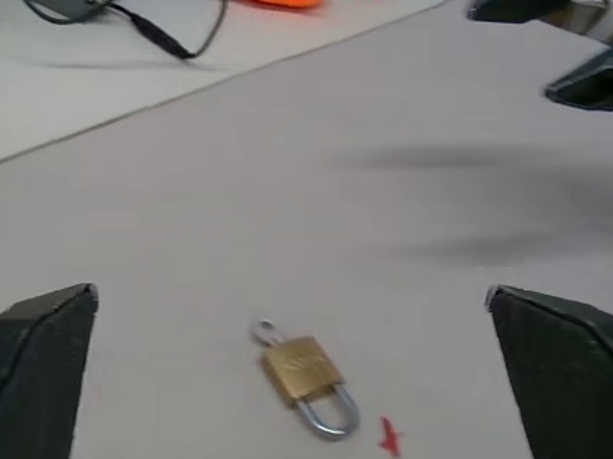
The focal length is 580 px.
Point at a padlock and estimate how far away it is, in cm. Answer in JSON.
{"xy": [302, 370], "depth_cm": 21.5}
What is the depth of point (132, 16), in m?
0.414
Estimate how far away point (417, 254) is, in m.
0.285
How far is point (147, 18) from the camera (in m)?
0.439
